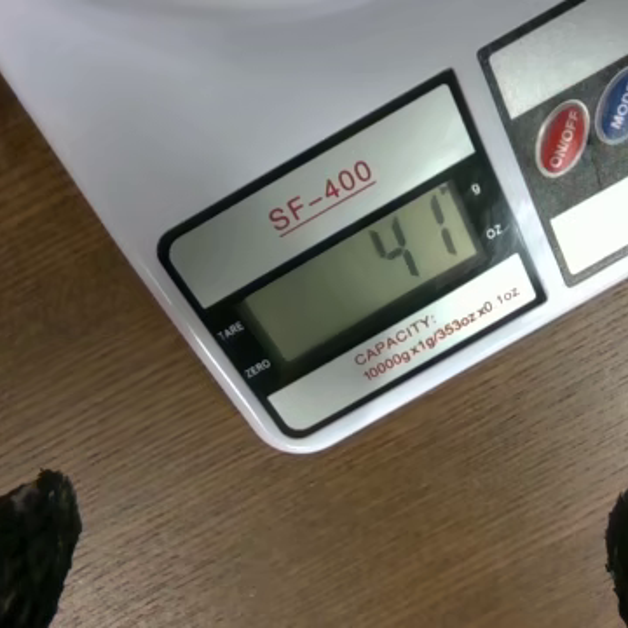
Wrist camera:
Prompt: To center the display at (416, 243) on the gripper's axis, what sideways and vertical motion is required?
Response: Go 14 mm to the right and 33 mm up.

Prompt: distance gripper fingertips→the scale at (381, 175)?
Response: That's about 65 mm.

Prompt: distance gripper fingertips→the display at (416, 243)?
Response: That's about 57 mm.

